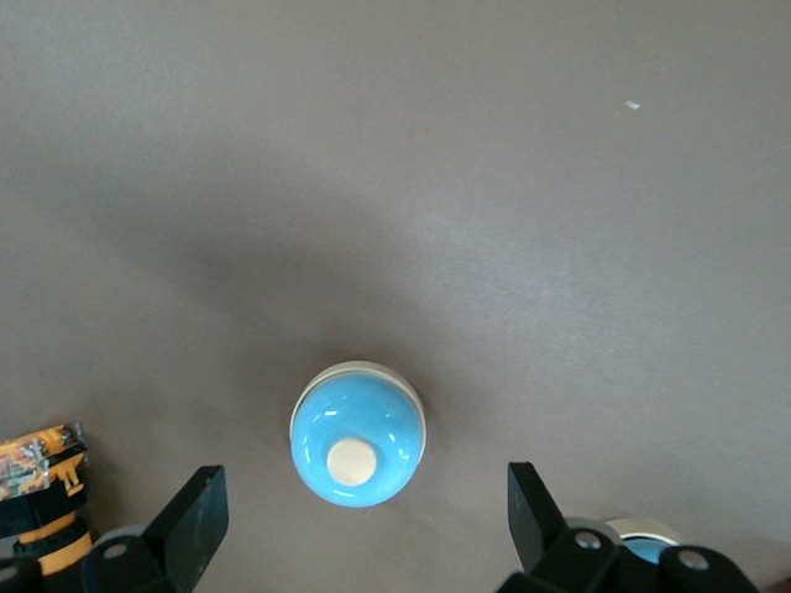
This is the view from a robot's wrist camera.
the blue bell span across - 6 cm
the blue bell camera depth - 20 cm
